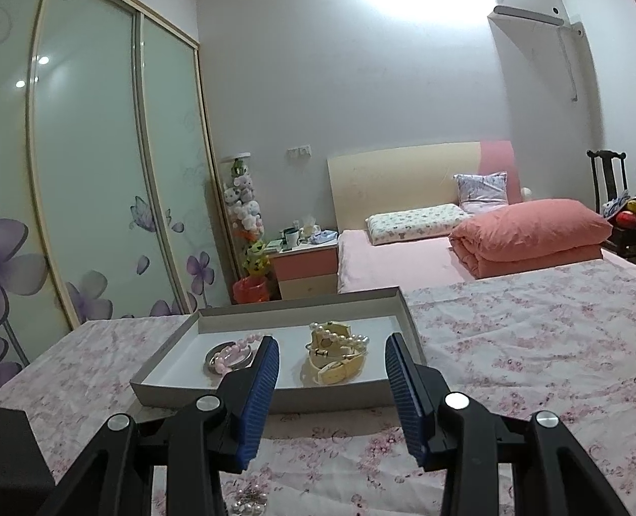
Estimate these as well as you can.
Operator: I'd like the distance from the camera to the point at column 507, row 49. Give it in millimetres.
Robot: 1844 mm
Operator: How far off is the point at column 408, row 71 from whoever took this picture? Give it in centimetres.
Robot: 202.7 cm
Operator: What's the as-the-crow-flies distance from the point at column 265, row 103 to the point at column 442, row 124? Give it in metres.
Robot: 1.372 m
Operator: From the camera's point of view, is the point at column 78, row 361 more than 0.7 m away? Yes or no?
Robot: no
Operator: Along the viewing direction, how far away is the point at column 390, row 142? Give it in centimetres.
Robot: 218.9 cm
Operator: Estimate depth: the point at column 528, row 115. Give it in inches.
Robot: 78.0 in
